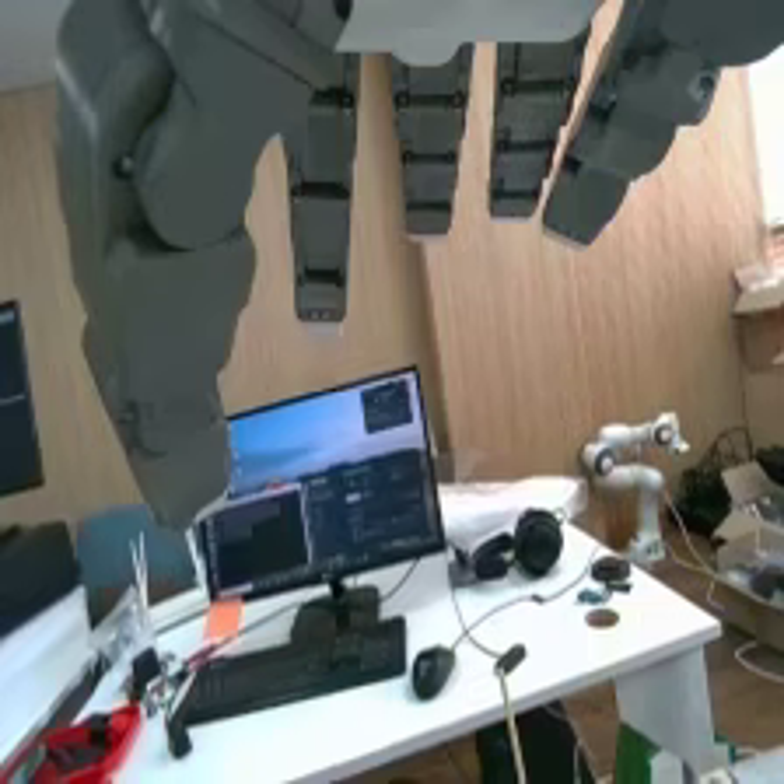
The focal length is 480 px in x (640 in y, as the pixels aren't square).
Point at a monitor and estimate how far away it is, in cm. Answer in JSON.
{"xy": [330, 484], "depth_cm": 107.0}
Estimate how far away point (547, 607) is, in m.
0.93
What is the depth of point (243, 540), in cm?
106.9
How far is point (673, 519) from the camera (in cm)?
289.7
